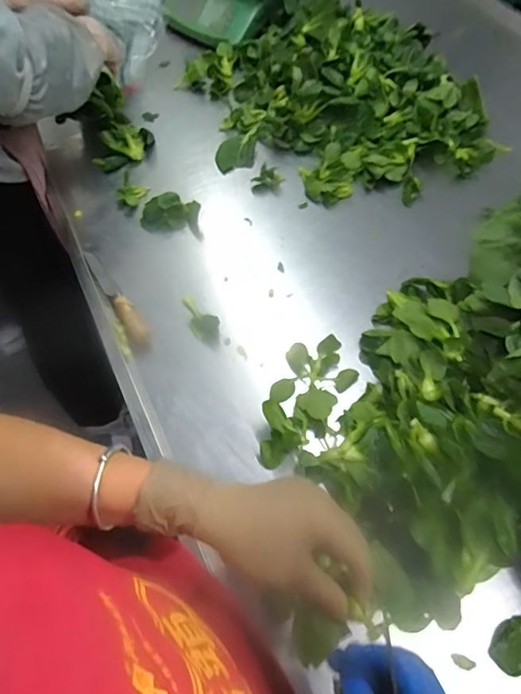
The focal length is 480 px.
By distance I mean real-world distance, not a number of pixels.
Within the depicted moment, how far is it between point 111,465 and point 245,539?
11.6 cm

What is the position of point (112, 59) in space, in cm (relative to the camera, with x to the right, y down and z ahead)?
(-25.4, -49.2, 81.8)

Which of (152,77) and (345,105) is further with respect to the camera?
(152,77)

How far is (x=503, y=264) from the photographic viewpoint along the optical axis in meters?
0.575

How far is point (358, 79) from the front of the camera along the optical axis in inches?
33.49

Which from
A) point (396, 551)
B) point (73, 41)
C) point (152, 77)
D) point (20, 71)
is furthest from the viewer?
point (152, 77)

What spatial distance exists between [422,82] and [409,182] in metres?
0.178

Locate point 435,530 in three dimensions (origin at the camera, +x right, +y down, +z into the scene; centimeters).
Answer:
(17.8, 18.6, 48.5)

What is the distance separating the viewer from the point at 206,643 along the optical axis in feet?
1.045

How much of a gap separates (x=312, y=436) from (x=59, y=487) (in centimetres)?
31.2

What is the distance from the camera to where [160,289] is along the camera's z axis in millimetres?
726

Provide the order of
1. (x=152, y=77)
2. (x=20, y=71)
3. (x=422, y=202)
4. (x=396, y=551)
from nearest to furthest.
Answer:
(x=396, y=551) → (x=20, y=71) → (x=422, y=202) → (x=152, y=77)

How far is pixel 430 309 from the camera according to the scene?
2.032ft

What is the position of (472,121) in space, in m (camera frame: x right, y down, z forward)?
(0.365, -0.387, 0.821)

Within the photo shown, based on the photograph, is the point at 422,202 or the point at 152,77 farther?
the point at 152,77

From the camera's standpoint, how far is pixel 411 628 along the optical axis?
18.90 inches

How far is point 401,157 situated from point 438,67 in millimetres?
195

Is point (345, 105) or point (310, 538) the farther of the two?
point (345, 105)

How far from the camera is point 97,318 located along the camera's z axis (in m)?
0.699

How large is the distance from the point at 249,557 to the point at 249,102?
0.842 meters

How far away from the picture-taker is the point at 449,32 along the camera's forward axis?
39.93 inches

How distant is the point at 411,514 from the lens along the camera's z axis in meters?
0.476

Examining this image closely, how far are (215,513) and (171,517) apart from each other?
3.3cm
